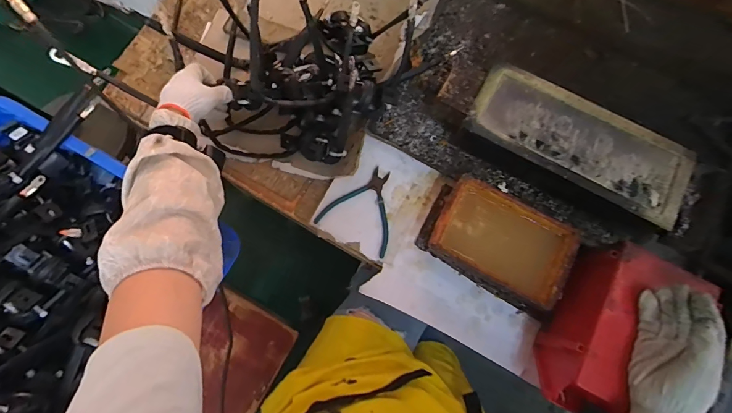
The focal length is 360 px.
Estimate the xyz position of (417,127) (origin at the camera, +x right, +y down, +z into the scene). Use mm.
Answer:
(94, -143, 648)

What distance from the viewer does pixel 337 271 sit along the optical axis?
1.279m

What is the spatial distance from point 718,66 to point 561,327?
58.9 cm

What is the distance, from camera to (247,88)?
59.5 cm

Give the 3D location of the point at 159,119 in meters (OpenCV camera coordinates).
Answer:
(-0.255, -0.107, 0.440)

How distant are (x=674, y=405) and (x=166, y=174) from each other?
1.945 ft

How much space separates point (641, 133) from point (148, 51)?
0.897 m

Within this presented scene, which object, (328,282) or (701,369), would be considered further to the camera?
(328,282)

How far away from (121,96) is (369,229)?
1.759 feet

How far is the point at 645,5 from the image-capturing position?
0.733 meters

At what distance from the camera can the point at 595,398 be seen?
16.50 inches

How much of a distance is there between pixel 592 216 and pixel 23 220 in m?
0.933

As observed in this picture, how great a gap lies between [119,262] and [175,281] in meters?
0.056

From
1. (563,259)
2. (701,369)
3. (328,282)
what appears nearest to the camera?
(701,369)

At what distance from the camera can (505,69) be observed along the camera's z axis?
1.913 feet

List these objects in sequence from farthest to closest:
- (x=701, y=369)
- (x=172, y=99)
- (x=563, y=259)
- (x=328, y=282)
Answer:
(x=328, y=282) > (x=563, y=259) > (x=172, y=99) > (x=701, y=369)

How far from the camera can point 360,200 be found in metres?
0.613

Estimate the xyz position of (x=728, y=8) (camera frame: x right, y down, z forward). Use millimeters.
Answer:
(732, -398, 720)

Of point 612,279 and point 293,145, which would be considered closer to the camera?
point 612,279

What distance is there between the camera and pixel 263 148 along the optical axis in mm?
669

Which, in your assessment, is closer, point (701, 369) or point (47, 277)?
point (701, 369)

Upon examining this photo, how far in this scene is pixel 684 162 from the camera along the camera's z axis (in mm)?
552

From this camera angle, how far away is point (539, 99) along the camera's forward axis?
577 mm
